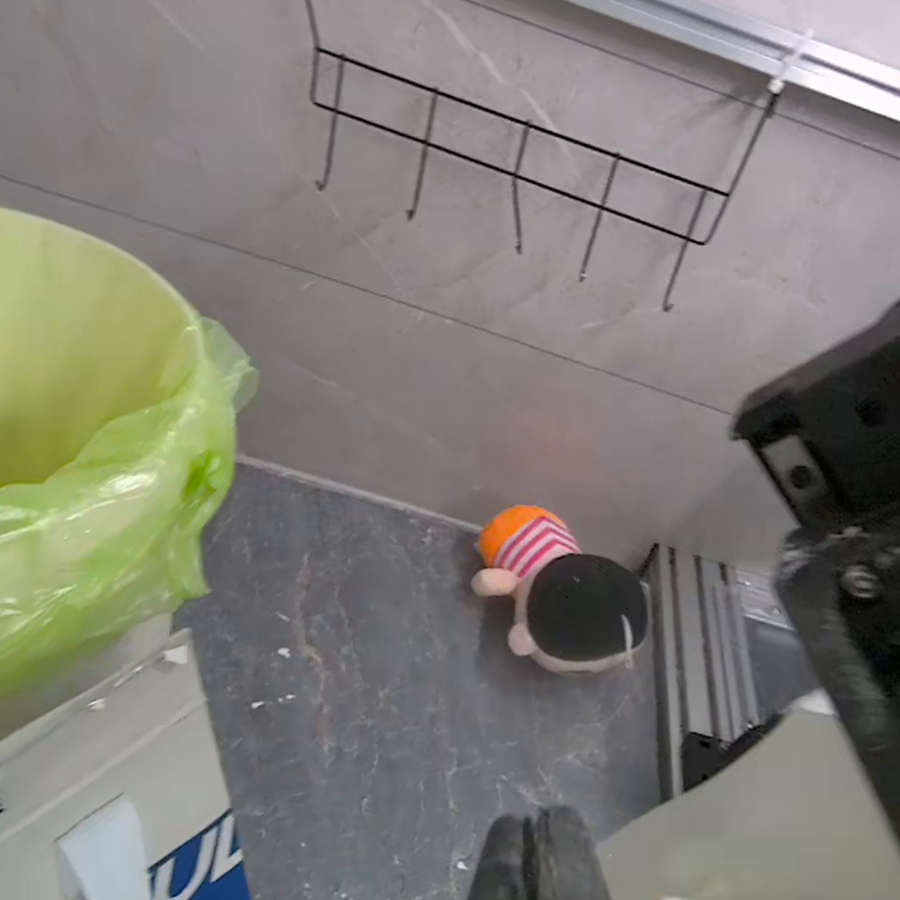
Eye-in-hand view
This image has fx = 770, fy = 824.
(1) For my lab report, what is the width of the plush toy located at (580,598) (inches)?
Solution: approx. 3.8 in
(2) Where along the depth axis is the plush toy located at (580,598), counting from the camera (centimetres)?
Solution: approx. 65.1 cm
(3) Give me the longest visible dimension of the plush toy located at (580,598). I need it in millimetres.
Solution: approx. 177 mm
